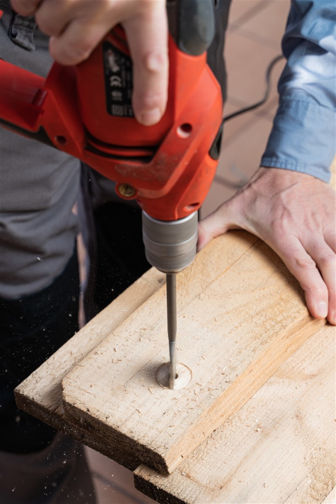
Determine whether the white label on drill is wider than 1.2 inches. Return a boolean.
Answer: False
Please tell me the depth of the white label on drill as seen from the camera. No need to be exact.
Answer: Around 23 inches.
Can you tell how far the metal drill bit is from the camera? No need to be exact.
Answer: About 28 inches.
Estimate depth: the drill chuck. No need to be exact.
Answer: Approximately 26 inches.
